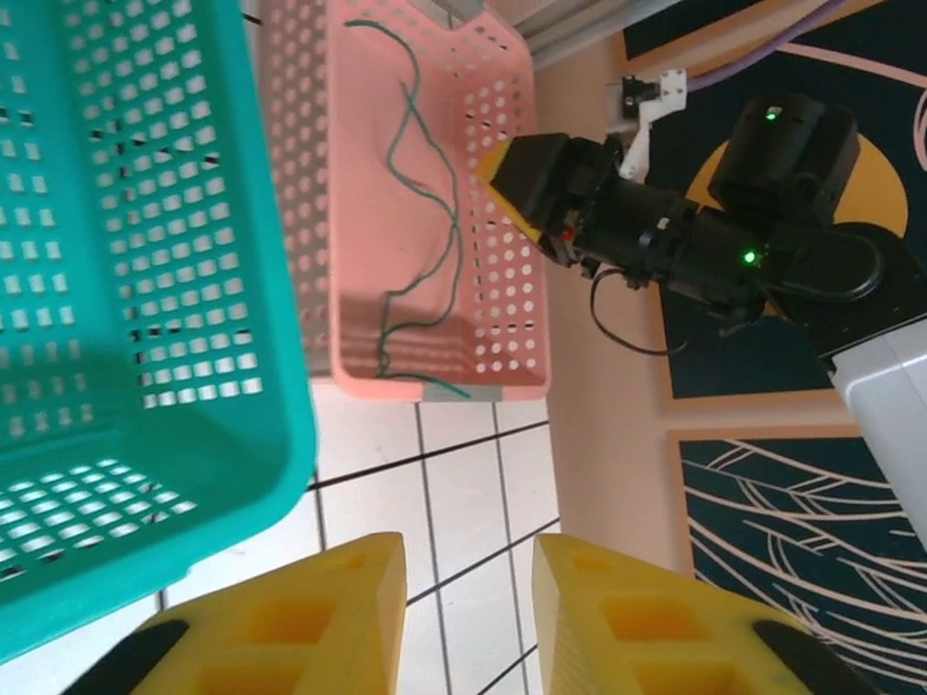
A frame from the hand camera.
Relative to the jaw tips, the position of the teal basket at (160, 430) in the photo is higher.
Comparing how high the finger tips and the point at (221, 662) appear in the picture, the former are higher.
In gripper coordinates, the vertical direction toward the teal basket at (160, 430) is down.
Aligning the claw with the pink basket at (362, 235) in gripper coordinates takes 74 mm to the left and 36 mm down.
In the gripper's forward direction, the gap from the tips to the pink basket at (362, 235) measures 336 mm.
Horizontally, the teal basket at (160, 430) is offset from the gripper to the left.
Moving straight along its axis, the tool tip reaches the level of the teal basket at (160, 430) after 148 mm.
